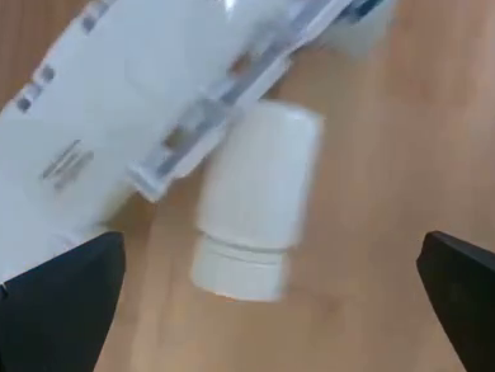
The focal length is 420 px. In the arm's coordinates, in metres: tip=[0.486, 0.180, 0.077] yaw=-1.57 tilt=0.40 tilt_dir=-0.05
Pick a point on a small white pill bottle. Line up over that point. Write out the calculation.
Small white pill bottle: pixel (259, 216)
Going straight down, the gripper lands at: (266, 236)
Gap right in the image ~ -0.003 m
Gap up in the image ~ 0.009 m
Image right, in the arm's axes = (cos(yaw), sin(yaw)) = (cos(-1.57), sin(-1.57)) = (0.001, -1.000)
Image up, in the arm's axes = (-sin(yaw), cos(yaw)) = (1.000, 0.001)
Move = gap right * image right + gap up * image up = -0.003 * (0.001, -1.000) + 0.009 * (1.000, 0.001) = (0.009, 0.003) m
New position = tip + move = (0.486, 0.180) + (0.009, 0.003) = (0.495, 0.183) m
Length of the move = sqrt(0.009**2 + 0.003**2) = 0.009 m
Lined up before the move (within 0.02 m)? 0.009 < 0.02, so yes
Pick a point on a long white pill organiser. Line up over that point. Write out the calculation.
Long white pill organiser: pixel (133, 109)
Going straight down, the gripper lands at: (266, 236)
Gap right in the image ~ -0.048 m
Gap up in the image ~ 0.046 m
Image right, in the arm's axes = (cos(yaw), sin(yaw)) = (cos(-1.57), sin(-1.57)) = (0.001, -1.000)
Image up, in the arm's axes = (-sin(yaw), cos(yaw)) = (1.000, 0.001)
Move = gap right * image right + gap up * image up = -0.048 * (0.001, -1.000) + 0.046 * (1.000, 0.001) = (0.046, 0.048) m
New position = tip + move = (0.486, 0.180) + (0.046, 0.048) = (0.532, 0.228) m
Length of the move = sqrt(0.046**2 + 0.048**2) = 0.066 m
Lined up before the move (within 0.02 m)? 0.066 >= 0.02, so no
